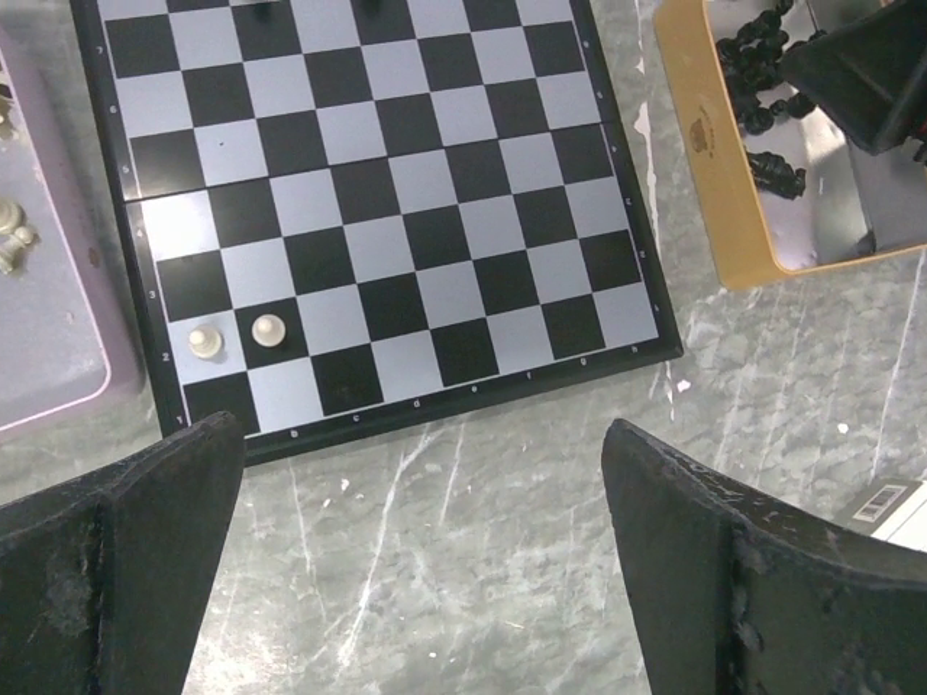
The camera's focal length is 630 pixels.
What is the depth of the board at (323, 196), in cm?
34.3
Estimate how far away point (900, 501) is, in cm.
35.8
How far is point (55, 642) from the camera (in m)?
0.078
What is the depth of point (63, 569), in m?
0.079
